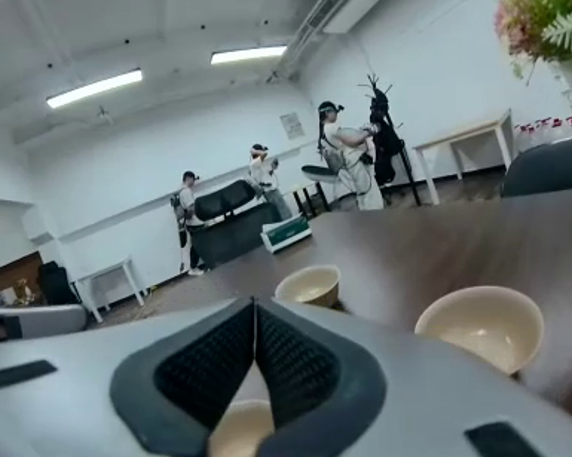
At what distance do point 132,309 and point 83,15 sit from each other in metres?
3.77

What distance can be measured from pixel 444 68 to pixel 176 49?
11.517 feet

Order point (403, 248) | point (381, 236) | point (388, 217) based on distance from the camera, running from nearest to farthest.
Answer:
point (403, 248) < point (381, 236) < point (388, 217)

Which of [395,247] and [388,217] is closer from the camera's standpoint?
[395,247]

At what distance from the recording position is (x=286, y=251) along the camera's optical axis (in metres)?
0.76

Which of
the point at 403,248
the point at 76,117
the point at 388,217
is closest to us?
the point at 403,248

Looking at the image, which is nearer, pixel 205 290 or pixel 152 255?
pixel 205 290

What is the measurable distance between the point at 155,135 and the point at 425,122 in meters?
4.22

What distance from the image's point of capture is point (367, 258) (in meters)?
0.49

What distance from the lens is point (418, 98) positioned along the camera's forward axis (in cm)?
263.5

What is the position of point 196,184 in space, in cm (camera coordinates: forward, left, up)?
(351.5, 149.3, 70.7)

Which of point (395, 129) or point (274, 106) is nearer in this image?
point (395, 129)

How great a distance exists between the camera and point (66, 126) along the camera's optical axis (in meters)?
2.19

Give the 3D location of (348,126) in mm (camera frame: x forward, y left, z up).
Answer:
(3918, -1223, 1879)

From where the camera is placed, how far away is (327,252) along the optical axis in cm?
61.1

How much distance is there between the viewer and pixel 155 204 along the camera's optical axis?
327.0 cm

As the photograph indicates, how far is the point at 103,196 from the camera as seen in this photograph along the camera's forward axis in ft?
9.34

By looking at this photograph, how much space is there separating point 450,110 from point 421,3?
1.45 metres

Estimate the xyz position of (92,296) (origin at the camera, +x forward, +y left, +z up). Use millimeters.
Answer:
(2897, 3062, -1242)

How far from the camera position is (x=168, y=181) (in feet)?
10.83

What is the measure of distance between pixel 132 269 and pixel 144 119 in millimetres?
2526

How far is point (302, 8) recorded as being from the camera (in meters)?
2.45

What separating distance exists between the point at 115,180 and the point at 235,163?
206.3 cm
